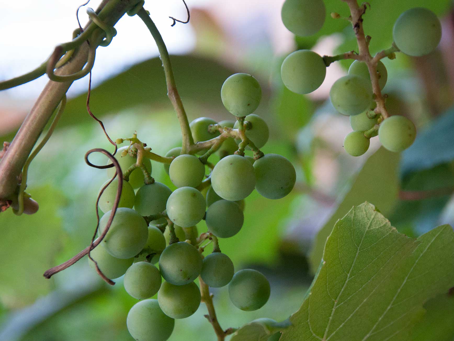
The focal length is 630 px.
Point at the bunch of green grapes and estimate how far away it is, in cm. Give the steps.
Location: (176, 216)
Edges: (131, 334), (255, 80)
Apparent size = √((255 - 131)² + (334 - 80)²) = 283 px
Physical size ≈ 8.6 cm
Depth = focal length · physical size / apparent size = 630 · 8.6 / 283 = 19.1 cm
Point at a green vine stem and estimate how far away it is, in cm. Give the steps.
Location: (170, 82)
Edges: (143, 7), (189, 152)
Apparent size = √((189 - 143)² + (152 - 7)²) = 152 px
Physical size ≈ 4.5 cm
Depth = focal length · physical size / apparent size = 630 · 4.5 / 152 = 18.7 cm
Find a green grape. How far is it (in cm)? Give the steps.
Location: (124, 233)
Edges: (122, 258), (126, 208)
Apparent size = √((126 - 122)² + (258 - 208)²) = 50 px
Physical size ≈ 1.4 cm
Depth = focal length · physical size / apparent size = 630 · 1.4 / 50 = 17.6 cm
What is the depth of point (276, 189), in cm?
19.3
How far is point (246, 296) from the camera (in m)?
0.20
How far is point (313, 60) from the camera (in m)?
0.19
